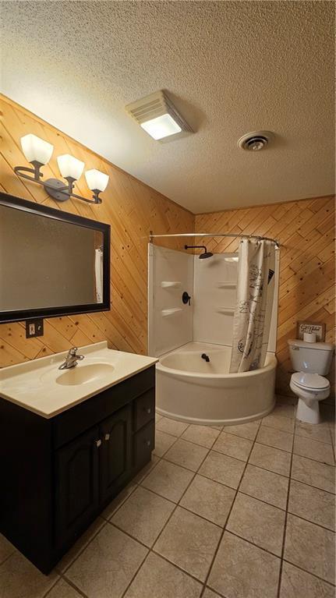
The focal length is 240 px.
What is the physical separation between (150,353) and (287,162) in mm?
2210

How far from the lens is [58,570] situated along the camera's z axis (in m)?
1.14

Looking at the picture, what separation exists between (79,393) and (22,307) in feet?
2.17

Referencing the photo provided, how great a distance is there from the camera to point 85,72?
3.94 feet

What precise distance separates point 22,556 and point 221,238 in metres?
3.35

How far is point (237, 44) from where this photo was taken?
1.05m

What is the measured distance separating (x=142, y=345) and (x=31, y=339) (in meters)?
1.20

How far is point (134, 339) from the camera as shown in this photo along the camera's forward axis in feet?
7.94

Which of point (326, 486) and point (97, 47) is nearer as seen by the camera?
point (97, 47)

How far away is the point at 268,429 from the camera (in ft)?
7.43

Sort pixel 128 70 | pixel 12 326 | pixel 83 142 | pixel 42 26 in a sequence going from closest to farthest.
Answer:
1. pixel 42 26
2. pixel 128 70
3. pixel 12 326
4. pixel 83 142

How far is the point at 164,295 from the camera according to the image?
290cm

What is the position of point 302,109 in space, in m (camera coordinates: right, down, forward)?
(0.79, -1.11, 1.41)

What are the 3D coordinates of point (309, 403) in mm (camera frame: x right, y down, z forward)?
(1402, 1038, 2396)

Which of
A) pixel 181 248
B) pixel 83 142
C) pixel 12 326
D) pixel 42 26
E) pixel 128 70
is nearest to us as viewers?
pixel 42 26

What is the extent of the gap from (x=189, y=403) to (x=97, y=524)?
119cm

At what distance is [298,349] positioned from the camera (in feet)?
8.82

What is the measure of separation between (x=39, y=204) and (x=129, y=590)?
2.05 metres

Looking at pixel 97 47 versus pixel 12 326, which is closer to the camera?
pixel 97 47

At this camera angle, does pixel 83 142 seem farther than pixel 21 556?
Yes

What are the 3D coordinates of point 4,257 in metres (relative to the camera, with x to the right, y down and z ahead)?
(-0.93, -0.24, 1.38)

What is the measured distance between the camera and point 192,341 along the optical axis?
3.60 m

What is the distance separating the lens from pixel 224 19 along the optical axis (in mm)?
954
